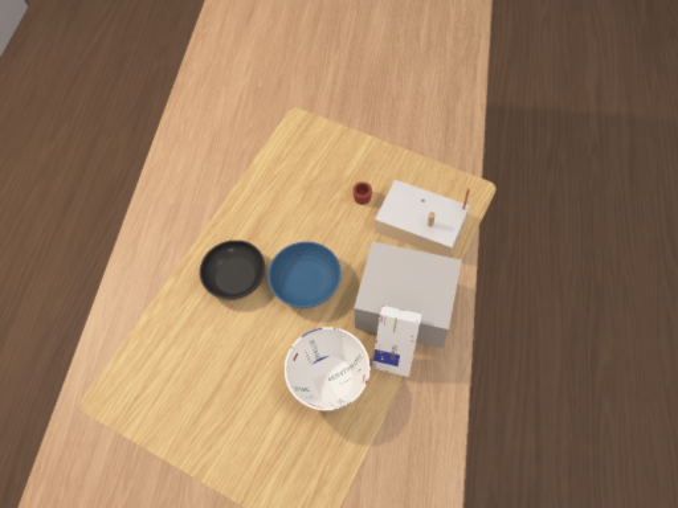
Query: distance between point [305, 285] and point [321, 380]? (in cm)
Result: 15.5
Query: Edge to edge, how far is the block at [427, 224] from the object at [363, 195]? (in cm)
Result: 2.9
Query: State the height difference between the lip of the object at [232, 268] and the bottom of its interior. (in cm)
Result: 2.4
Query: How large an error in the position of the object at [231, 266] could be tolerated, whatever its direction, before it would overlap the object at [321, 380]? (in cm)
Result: 12.1
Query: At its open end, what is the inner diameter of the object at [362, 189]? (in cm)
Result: 2.3
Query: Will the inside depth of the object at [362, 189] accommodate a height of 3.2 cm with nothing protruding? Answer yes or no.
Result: No
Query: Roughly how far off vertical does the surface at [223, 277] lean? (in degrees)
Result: 89
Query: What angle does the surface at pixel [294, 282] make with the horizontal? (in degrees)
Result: 1
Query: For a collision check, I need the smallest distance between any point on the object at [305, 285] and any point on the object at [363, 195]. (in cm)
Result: 10.8
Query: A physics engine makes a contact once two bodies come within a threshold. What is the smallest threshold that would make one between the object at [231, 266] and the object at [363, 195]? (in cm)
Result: 18.2
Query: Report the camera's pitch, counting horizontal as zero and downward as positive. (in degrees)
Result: 62
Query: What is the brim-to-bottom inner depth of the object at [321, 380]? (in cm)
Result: 5.1
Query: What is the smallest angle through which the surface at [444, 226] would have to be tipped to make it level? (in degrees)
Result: 0
